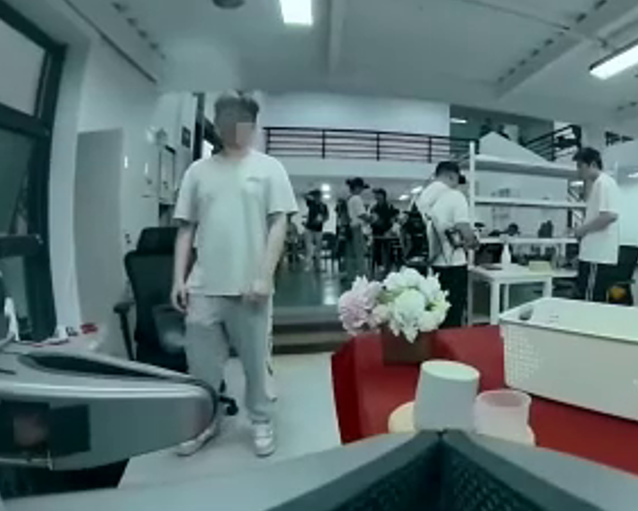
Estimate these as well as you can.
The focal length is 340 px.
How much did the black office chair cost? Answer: I can't tell from the photo
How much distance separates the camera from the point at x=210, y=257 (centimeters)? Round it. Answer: Around 163 centimeters
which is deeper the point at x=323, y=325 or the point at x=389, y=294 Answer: The point at x=323, y=325
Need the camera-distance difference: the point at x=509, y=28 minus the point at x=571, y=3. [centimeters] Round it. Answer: Around 54 centimeters
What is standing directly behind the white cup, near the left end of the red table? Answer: A bunch of pink and white flowers
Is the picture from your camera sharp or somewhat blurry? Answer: Somewhat blurry
